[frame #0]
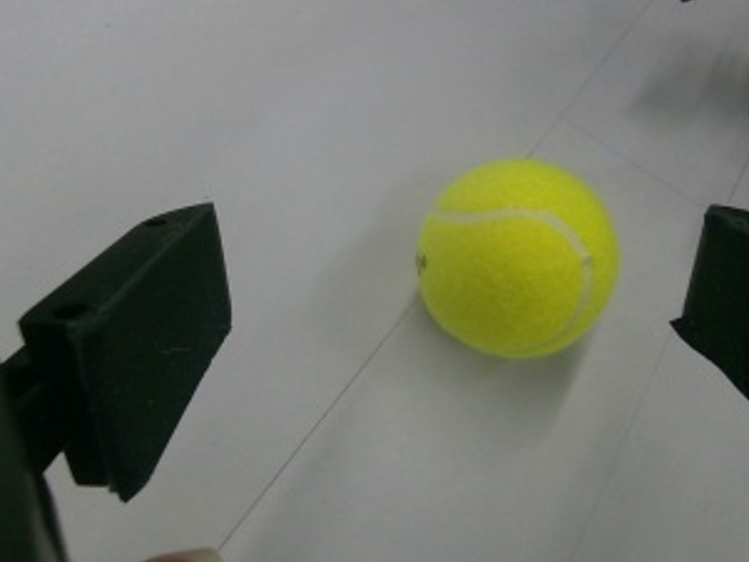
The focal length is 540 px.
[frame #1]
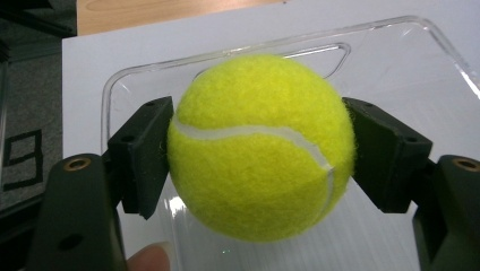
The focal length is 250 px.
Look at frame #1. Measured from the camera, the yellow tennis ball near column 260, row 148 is 7.5 centimeters away.
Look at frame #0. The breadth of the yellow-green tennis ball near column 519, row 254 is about 6.2 centimeters.
